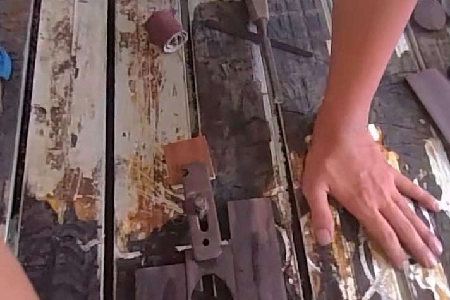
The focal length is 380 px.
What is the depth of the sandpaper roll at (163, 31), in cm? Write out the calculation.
Endpoints: (152, 13), (178, 49)
Actual size ≈ 5.8 cm
Size in pixels = √((178 - 152)² + (49 - 13)²) = 44 px
Depth = focal length · actual size / size in pixels = 380 · 5.8 / 44 = 50.1 cm
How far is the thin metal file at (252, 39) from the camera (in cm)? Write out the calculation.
Endpoints: (204, 21), (313, 56)
Actual size ≈ 15.1 cm
Size in pixels = √((313 - 204)² + (56 - 21)²) = 114 px
Depth = focal length · actual size / size in pixels = 380 · 15.1 / 114 = 50.3 cm
